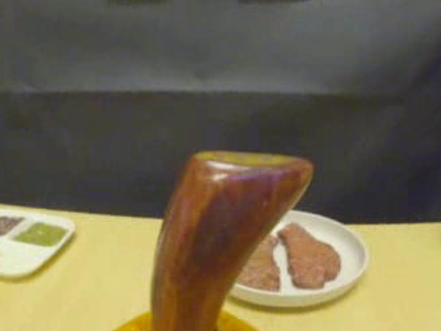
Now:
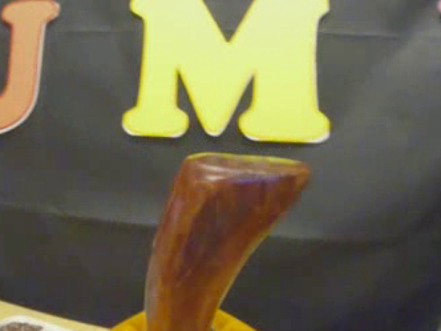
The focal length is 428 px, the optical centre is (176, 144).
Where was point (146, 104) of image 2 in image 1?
out of view
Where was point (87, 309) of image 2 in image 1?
[72, 194]
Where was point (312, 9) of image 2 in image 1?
out of view
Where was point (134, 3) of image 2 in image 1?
out of view
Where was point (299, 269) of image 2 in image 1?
[302, 135]
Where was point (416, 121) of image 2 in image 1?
out of view
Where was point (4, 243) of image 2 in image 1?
out of view
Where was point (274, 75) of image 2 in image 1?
out of view
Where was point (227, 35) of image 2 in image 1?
out of view
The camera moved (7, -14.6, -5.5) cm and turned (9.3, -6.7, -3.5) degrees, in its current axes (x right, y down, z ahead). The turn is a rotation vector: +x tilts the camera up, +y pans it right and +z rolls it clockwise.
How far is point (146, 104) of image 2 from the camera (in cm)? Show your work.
Match in image 1: out of view, so can't triangulate
Estimated depth: about 78.5 cm
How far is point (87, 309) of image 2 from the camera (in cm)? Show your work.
Match in image 1: (72, 194)
Lens distortion: too large to triangulate
Estimated depth: about 81.9 cm
